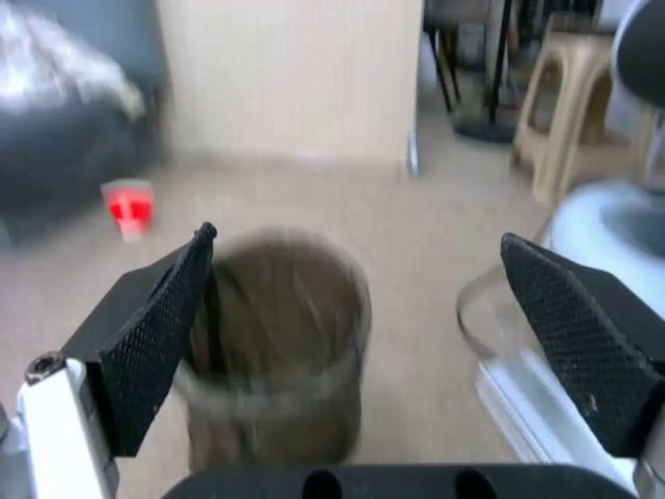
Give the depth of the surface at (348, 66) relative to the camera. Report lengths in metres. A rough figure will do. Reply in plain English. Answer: It's about 1.4 m away.
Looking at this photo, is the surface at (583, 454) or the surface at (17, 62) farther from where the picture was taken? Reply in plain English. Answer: the surface at (17, 62)
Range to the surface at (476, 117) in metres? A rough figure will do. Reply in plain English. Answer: Close to 2.0 m.
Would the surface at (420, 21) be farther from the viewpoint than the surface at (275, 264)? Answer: Yes
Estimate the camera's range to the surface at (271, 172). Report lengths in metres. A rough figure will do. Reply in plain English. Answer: Close to 1.4 m.
